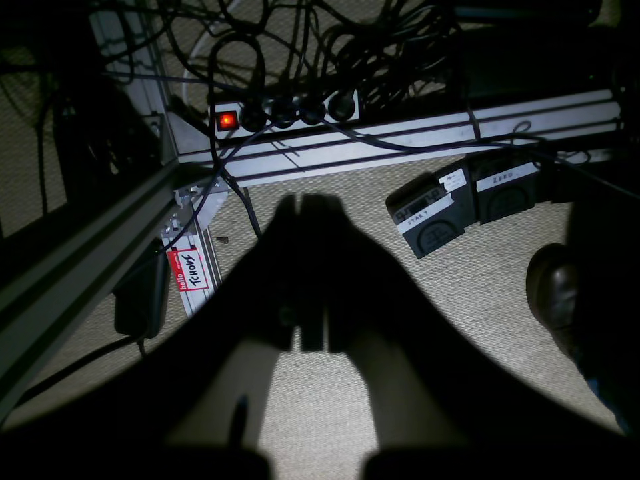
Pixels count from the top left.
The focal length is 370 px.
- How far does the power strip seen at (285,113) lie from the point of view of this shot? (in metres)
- Roughly 0.518 meters.
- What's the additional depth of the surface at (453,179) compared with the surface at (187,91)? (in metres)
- Roughly 0.095 meters.
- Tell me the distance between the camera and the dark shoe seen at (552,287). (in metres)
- Roughly 0.673 meters.
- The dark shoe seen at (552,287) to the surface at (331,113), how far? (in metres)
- Roughly 0.516 meters.
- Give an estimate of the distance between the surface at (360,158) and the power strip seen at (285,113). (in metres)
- Roughly 0.126 meters.
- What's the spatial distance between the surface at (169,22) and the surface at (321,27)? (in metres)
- Roughly 0.206 meters.
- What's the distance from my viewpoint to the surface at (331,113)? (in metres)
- Roughly 0.524 meters.
